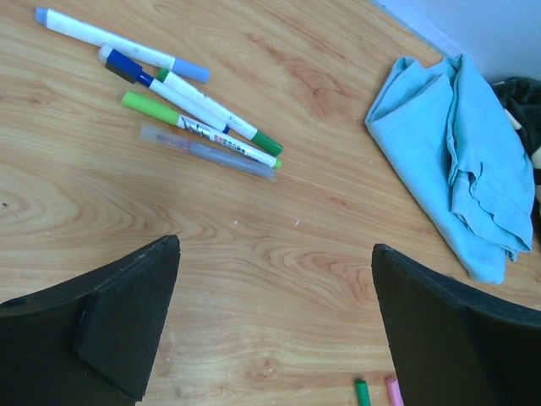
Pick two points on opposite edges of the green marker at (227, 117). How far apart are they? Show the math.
Real span ~ 12.1 cm
Edges: (159, 72), (280, 152)
Apparent span = sqrt((280 - 159)**2 + (152 - 72)**2) = 145 px
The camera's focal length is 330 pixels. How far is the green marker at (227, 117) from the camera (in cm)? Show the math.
Distance = focal length * real span / apparent span = 330 * 12.1 / 145 = 27.5 cm
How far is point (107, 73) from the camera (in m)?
0.247
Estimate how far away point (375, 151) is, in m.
0.386
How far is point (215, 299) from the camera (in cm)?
27.3
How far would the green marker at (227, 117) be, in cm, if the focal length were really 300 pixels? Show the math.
Distance = focal length * real span / apparent span = 300 * 12.1 / 145 = 25.0 cm
